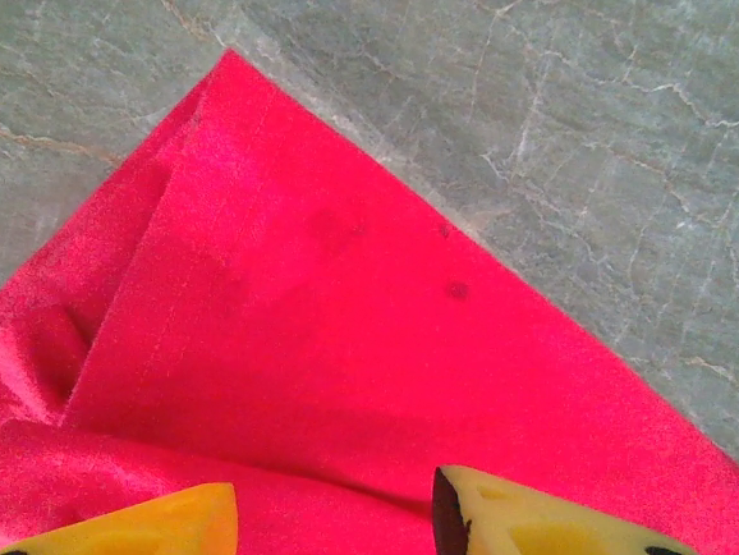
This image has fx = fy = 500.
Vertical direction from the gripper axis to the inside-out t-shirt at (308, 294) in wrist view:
up
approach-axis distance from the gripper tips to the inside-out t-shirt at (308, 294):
6cm
